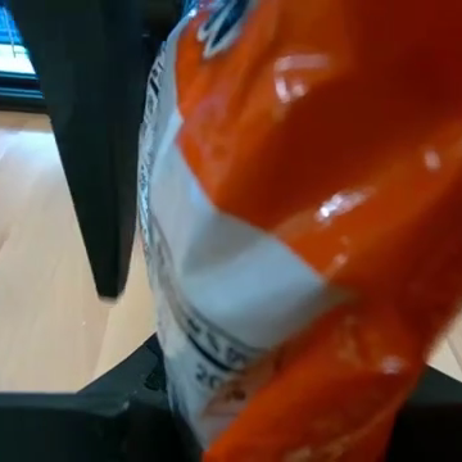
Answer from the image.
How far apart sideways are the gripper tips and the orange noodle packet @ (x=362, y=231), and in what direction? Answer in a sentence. It's 0.8 centimeters to the right.
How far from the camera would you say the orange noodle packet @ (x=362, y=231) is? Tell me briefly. Estimated at 4.9 centimeters.
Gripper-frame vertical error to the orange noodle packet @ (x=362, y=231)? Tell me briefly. 3.9 centimeters up.
